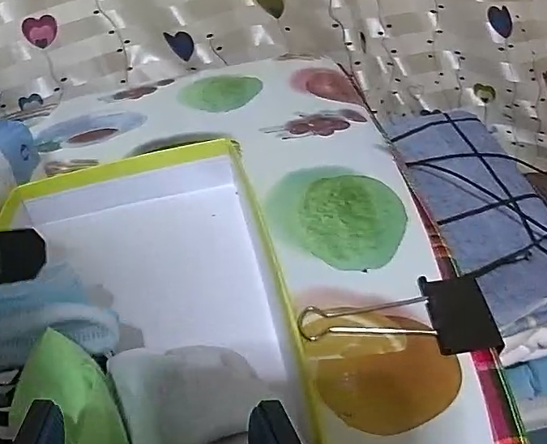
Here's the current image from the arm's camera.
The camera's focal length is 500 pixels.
(1) From where this photo was taken, how far away is the spot at pixel (317, 64)?
Solution: It's roughly 52.2 cm from the lens.
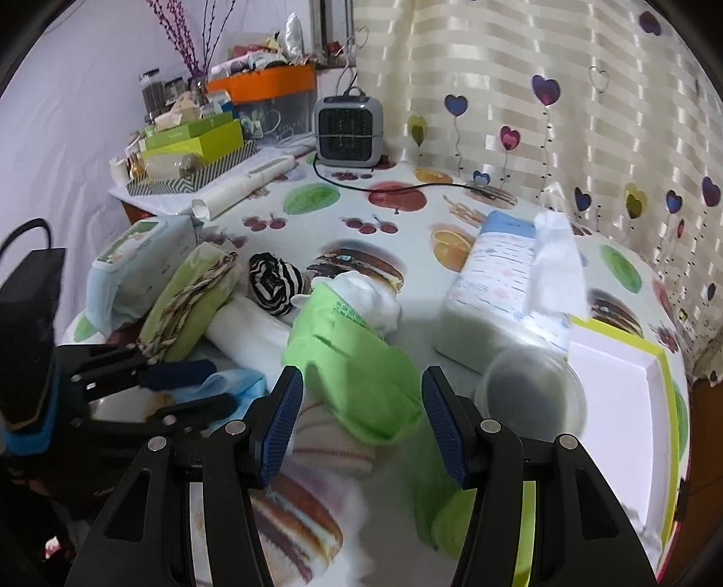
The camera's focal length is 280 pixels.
(2) From where this photo was taken, how far away is the spot at pixel (195, 110)?
Solution: It's roughly 46.0 cm from the lens.
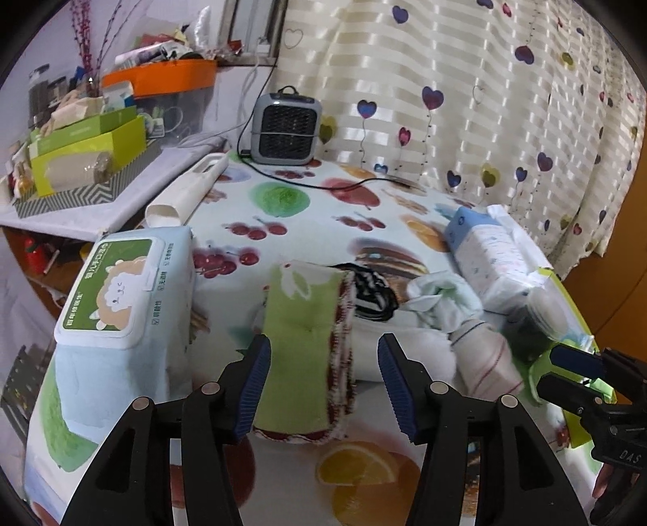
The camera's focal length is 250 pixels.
(3) From where this photo was taken, how far away is the spot at pixel (267, 123)?
Solution: It's roughly 35.5 cm from the lens.
